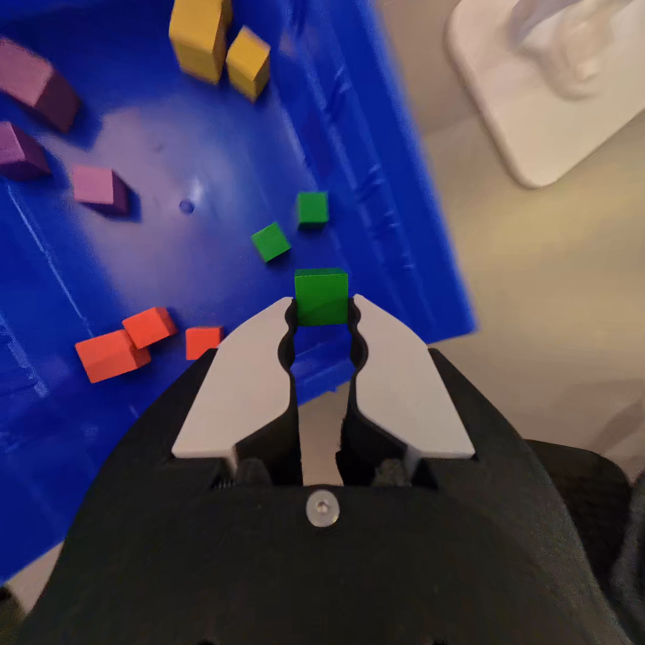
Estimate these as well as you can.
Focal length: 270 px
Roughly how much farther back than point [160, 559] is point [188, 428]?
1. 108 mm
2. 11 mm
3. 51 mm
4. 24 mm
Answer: 4. 24 mm
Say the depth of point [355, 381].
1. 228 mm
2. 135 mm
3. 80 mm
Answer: 3. 80 mm
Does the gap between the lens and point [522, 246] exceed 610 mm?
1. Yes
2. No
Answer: 2. No
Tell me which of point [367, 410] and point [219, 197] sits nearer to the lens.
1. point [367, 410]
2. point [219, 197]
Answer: 1. point [367, 410]
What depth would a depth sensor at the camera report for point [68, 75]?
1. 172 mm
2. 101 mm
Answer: 1. 172 mm
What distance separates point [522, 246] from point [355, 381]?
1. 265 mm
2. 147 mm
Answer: 1. 265 mm
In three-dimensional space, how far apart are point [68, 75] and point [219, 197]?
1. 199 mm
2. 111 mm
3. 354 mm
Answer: 2. 111 mm
